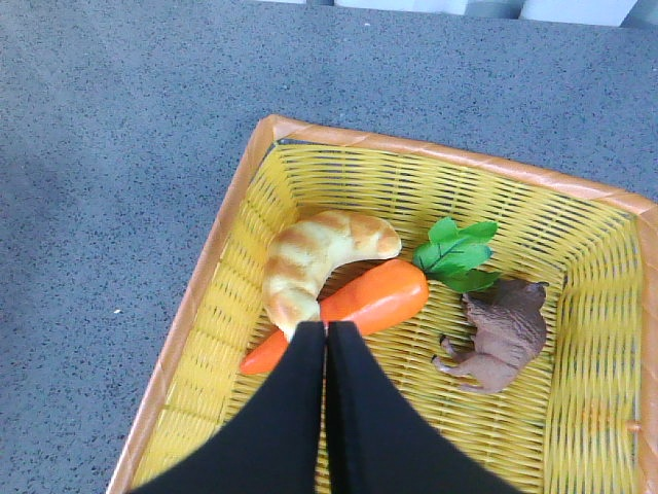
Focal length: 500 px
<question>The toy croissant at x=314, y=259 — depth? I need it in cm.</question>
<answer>33.1</answer>
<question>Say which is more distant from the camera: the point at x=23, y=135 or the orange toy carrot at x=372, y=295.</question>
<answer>point at x=23, y=135</answer>
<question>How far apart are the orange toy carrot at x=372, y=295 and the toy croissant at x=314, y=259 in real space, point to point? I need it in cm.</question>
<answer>4.8</answer>
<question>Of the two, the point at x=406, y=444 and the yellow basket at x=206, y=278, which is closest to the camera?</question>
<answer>point at x=406, y=444</answer>
